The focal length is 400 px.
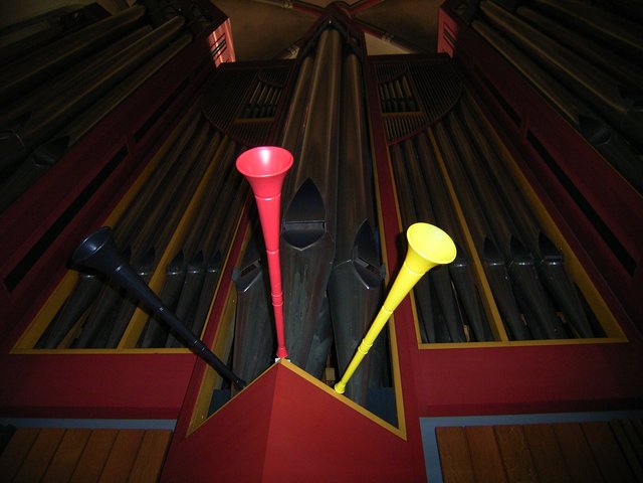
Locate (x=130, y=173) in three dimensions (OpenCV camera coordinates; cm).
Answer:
(-178, -63, 377)

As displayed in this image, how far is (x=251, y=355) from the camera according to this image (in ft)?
6.40

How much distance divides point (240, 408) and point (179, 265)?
1.75 metres

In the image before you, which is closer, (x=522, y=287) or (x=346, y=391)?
(x=346, y=391)

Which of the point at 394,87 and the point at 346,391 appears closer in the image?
the point at 346,391

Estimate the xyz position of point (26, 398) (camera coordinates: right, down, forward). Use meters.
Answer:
(-1.56, 0.83, 2.14)

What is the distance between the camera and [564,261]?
270 cm

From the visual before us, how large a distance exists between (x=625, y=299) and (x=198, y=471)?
2.38m

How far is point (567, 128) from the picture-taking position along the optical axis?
118 inches

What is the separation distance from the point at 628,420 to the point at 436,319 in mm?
1043

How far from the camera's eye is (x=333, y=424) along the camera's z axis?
132 centimetres

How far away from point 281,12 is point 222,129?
5.05 meters

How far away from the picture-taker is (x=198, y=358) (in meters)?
2.16

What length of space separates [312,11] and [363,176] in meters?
6.72

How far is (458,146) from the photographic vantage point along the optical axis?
162 inches

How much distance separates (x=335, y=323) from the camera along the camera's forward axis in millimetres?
1948

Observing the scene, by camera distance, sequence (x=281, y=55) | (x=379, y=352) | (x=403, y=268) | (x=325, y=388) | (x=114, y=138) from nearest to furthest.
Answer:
(x=403, y=268) → (x=325, y=388) → (x=379, y=352) → (x=114, y=138) → (x=281, y=55)

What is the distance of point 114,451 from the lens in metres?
2.00

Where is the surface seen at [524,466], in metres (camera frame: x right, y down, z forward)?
(0.91, 1.00, 1.81)

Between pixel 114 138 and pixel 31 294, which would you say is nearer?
pixel 31 294

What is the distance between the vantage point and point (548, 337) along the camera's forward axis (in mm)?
2346

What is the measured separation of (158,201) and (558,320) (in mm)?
3170

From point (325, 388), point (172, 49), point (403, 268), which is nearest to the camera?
point (403, 268)
